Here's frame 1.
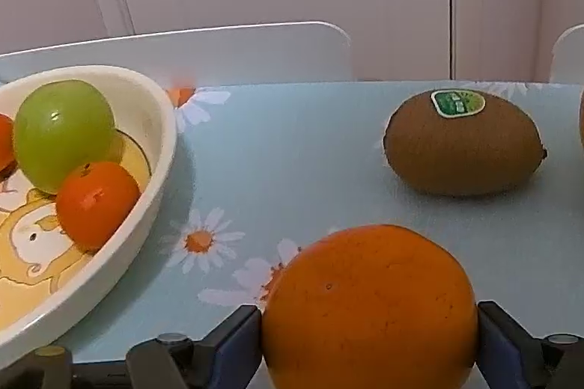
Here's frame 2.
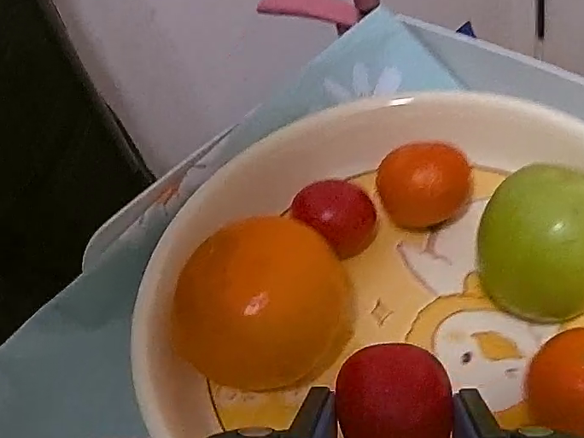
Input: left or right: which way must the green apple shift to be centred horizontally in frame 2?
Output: Left.
